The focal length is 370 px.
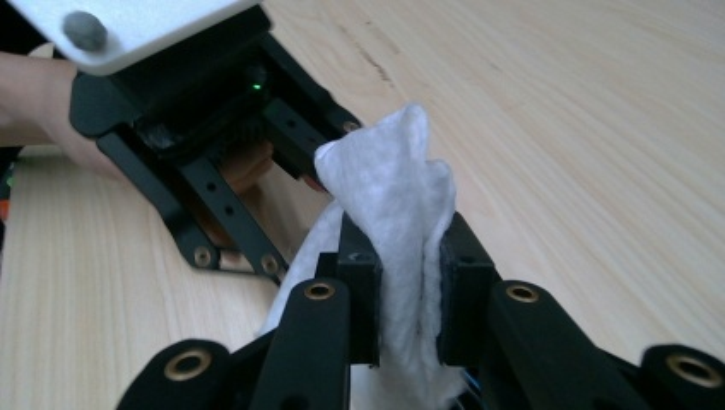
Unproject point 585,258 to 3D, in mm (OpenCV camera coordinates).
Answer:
(116, 28, 192)

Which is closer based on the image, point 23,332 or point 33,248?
point 23,332

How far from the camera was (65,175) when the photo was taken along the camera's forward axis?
0.24 metres

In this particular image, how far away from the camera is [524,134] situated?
24.6 centimetres

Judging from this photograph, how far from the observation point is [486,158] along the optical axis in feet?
0.77

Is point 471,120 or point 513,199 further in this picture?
point 471,120

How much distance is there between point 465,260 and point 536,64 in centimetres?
27.2

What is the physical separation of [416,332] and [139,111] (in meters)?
0.11

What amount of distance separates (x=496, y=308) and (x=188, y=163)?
11.0cm

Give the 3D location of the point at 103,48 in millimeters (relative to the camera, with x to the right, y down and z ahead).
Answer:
(-57, -34, 81)

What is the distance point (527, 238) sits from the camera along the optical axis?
0.659 feet

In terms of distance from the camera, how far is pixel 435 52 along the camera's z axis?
11.99 inches

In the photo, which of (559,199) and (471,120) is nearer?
(559,199)

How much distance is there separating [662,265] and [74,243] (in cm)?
31.9

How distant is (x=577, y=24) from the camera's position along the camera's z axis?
12.60 inches

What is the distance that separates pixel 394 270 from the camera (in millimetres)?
80

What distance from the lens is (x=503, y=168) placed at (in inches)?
9.06
